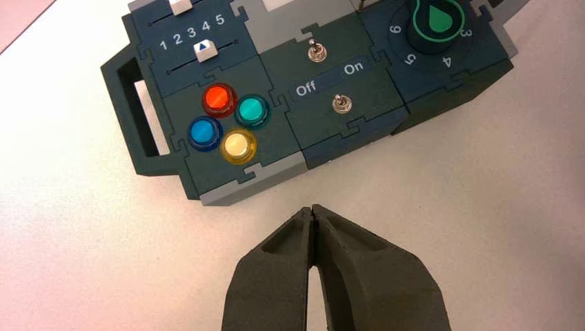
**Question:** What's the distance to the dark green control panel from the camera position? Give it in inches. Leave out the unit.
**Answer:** 10.6

